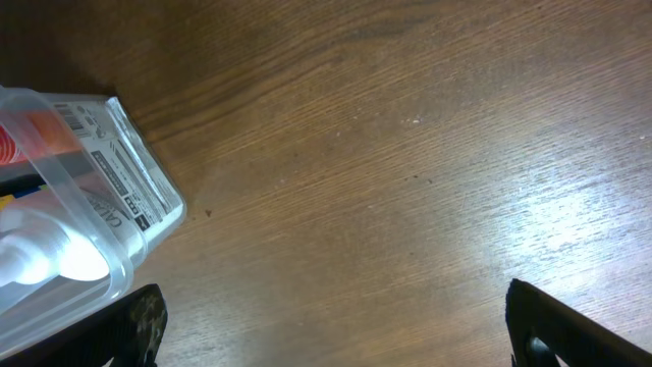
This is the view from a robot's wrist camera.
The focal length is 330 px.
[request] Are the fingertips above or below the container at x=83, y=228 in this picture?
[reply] below
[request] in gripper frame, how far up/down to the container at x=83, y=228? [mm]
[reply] down 20 mm
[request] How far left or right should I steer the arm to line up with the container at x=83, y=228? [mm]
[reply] left 123 mm
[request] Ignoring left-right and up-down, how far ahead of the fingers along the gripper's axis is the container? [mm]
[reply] about 70 mm
